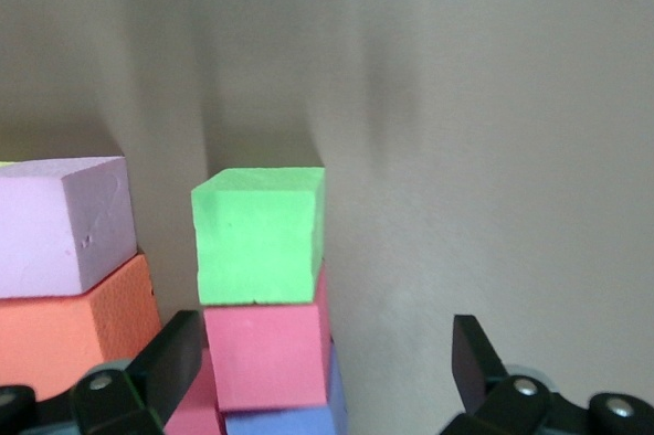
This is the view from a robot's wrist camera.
In the end effector's own frame, reaching the pink block at 269,349 takes a move of 0.033 m left, 0.030 m down and 0.047 m forward.
Distance from the claw tips to the green block at 259,216 is estimated at 0.066 m.
For a straight-on approach to the purple block at 65,214, shift the end effector 0.132 m left and 0.039 m up.
